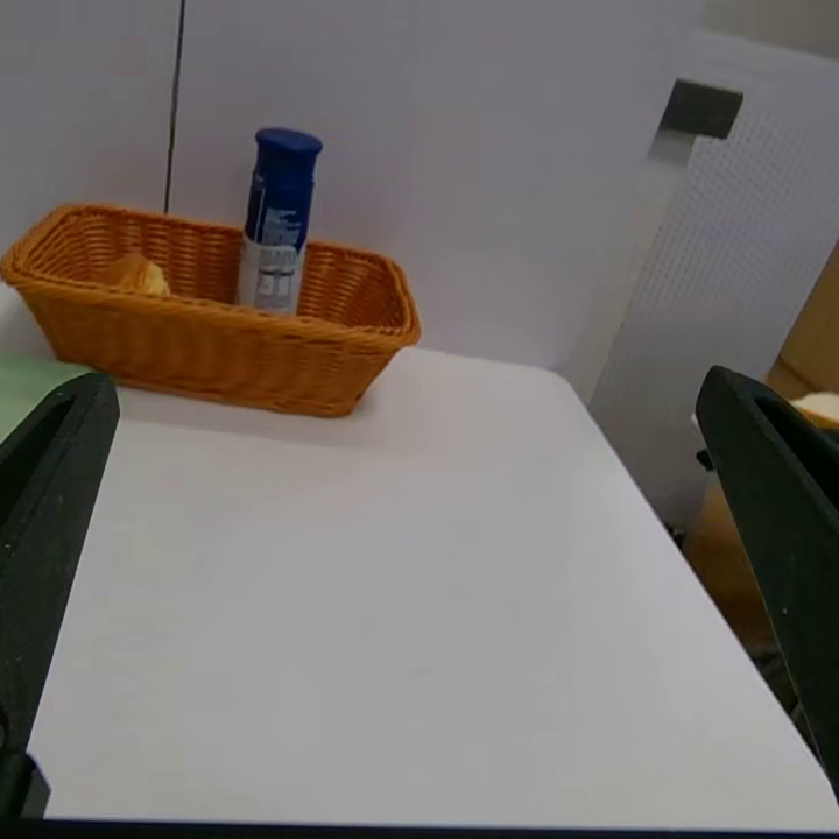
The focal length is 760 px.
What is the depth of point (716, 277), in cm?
150.1
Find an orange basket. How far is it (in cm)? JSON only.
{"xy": [210, 325], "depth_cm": 51.3}
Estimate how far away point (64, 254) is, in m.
0.591
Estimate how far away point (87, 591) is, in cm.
37.0
